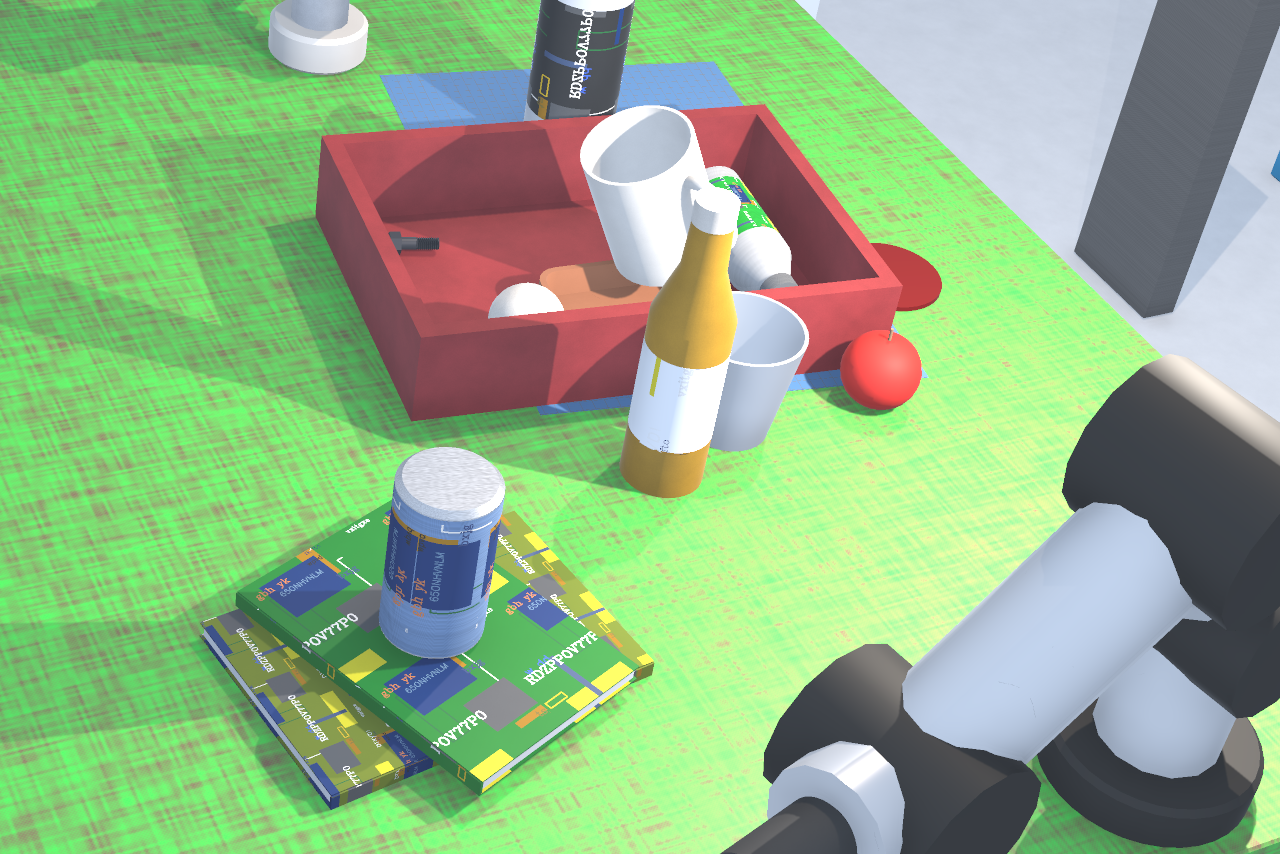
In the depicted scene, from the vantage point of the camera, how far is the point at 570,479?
1.579 metres

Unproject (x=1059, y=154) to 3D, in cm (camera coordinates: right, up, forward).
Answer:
(69.5, 45.2, 373.2)

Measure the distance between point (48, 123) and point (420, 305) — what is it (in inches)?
17.14

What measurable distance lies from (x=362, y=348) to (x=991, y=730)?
624mm

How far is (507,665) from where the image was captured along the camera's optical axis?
54.87 inches

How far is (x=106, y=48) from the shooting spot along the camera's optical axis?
192.7cm

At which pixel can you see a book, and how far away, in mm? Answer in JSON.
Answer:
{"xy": [442, 699], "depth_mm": 1363}

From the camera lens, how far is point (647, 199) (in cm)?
164.6

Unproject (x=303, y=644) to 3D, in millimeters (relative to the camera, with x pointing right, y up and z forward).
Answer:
(-207, -134, 1382)

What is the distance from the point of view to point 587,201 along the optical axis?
1852mm

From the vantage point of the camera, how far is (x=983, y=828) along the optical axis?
4.081ft

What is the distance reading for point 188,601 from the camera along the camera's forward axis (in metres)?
1.428

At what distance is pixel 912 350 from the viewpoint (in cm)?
167.4

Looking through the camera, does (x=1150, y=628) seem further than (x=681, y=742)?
No

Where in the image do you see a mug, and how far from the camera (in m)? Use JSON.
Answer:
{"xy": [649, 205], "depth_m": 1.651}

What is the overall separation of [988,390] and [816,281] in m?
0.166

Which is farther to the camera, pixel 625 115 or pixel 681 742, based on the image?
pixel 625 115

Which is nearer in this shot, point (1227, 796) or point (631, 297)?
point (1227, 796)

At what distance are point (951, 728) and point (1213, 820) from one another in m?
0.244
